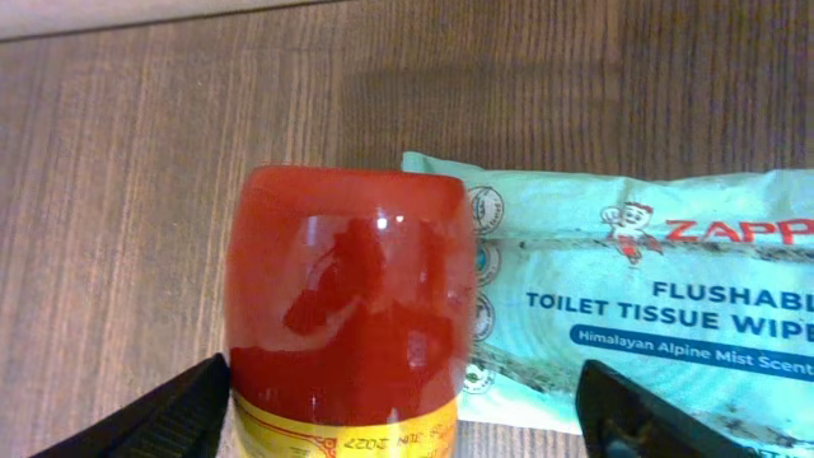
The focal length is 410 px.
Q: Does the green packet at [645, 275] appear to the left of the jaws? Format: JSON
A: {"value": false}
Q: Which way must the red bottle at [351, 271] move to reach the green packet at [645, 275], left or right? Format: JSON
A: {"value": "right"}
Q: Seen from the camera, does the green packet at [645, 275] have to move closer or farther to get over to the red bottle at [351, 271]? Format: JSON
A: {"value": "closer"}
